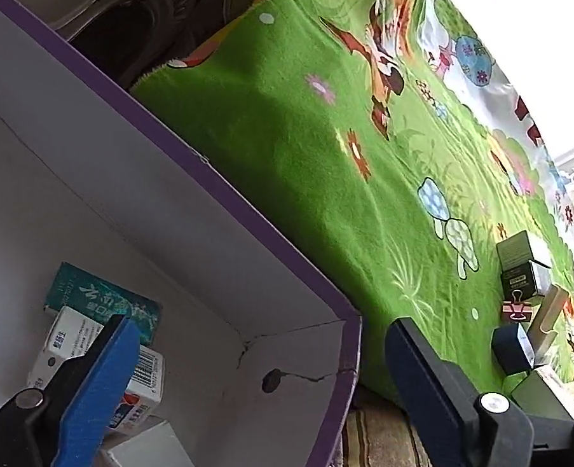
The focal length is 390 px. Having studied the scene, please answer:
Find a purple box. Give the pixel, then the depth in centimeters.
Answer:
(161, 134), 17.8 centimeters

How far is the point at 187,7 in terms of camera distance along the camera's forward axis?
495 millimetres

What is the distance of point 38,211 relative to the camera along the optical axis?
22.6 centimetres

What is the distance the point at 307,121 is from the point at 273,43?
54mm

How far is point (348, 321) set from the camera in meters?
0.21

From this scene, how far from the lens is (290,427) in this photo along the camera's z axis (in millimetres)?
199

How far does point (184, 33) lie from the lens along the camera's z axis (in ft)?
1.76

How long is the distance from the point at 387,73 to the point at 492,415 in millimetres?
382

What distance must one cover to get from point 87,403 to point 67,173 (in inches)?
8.12

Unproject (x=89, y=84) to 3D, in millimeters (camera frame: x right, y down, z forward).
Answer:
(-98, -74, 168)

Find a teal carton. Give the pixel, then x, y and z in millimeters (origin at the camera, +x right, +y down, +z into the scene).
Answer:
(105,299), at (-107, 40, 212)

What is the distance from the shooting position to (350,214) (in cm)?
22.1

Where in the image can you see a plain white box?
[149,461]

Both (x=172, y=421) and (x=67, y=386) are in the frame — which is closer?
(x=67, y=386)

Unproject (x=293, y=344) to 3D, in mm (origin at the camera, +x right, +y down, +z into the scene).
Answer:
(5, 72, 247)

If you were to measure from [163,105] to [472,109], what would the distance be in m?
0.54

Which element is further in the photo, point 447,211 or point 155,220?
point 447,211

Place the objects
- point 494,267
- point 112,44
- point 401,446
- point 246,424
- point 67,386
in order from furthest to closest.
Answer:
point 112,44 → point 494,267 → point 246,424 → point 401,446 → point 67,386

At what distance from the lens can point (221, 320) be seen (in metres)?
0.28

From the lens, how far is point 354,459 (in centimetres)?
19.4
